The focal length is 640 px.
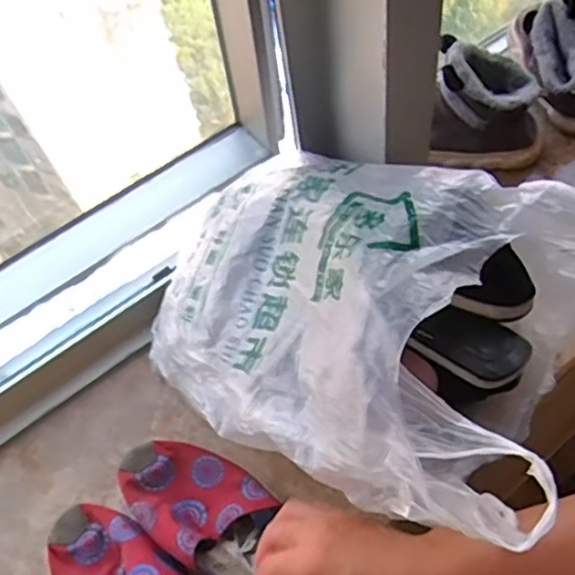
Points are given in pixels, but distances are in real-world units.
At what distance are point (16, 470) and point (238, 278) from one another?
301 mm

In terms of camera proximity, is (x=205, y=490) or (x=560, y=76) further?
(x=560, y=76)

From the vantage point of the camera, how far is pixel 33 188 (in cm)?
76.4

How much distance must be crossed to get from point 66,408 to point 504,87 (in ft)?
1.99

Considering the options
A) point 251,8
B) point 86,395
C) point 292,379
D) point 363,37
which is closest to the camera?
point 292,379

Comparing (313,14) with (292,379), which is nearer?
(292,379)

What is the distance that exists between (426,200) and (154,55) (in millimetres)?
444

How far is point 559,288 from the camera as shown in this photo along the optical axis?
0.58 metres

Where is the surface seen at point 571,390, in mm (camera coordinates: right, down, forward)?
(730, 265, 1562)

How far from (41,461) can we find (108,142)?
389mm

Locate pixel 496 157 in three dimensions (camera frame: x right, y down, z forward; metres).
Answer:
(0.252, -0.156, 0.762)

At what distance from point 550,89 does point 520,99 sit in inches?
3.25

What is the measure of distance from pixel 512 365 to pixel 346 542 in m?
0.22

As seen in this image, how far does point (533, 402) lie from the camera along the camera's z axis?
54.1cm

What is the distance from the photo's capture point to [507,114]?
2.354ft

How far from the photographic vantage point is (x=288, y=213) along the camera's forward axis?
21.37 inches

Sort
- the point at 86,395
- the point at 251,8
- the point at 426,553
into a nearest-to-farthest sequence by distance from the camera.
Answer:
the point at 426,553 < the point at 251,8 < the point at 86,395

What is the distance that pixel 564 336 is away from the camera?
0.59 meters

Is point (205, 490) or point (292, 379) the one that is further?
point (205, 490)

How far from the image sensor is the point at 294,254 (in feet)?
1.70

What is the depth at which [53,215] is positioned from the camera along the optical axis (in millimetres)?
779

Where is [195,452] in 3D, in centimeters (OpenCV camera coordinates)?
(-8.5, 15.5, 59.4)

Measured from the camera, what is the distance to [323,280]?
0.47 meters
